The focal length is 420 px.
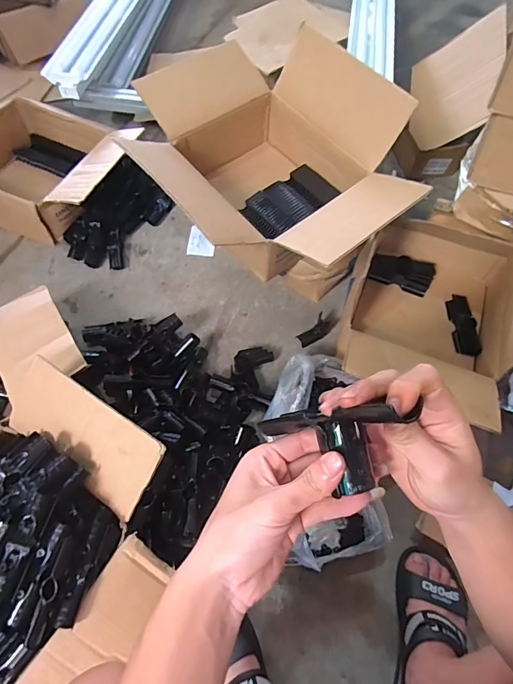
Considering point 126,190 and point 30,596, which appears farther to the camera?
point 126,190

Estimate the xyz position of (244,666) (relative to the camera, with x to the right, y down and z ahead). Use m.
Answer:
(-0.018, 0.469, 0.607)

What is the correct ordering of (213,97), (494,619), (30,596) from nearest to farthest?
(494,619), (30,596), (213,97)

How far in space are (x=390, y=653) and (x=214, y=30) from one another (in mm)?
1813

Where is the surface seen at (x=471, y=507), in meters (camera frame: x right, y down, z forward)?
(0.154, 0.119, 0.301)

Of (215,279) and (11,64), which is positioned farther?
(11,64)

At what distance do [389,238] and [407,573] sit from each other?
26.30 inches

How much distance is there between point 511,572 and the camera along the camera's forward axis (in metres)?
0.321

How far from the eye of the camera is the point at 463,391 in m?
0.694

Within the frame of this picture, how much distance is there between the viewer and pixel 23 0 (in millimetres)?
1331

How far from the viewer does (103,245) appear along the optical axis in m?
0.995

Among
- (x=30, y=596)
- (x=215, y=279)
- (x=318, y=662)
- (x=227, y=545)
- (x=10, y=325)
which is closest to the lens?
(x=227, y=545)

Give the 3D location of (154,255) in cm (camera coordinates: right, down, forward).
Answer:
(-25.4, -21.4, 104.1)

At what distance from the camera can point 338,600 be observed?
0.696 meters

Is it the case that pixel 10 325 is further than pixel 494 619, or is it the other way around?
pixel 10 325

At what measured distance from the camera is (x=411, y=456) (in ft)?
0.966

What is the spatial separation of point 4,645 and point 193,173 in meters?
0.756

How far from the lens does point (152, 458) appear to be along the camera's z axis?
60.1cm

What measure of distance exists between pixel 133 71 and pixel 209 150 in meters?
0.655

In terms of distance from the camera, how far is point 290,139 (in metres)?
0.941

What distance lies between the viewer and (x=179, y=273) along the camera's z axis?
3.307 feet

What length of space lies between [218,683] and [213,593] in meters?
0.057

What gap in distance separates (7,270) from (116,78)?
0.651 meters
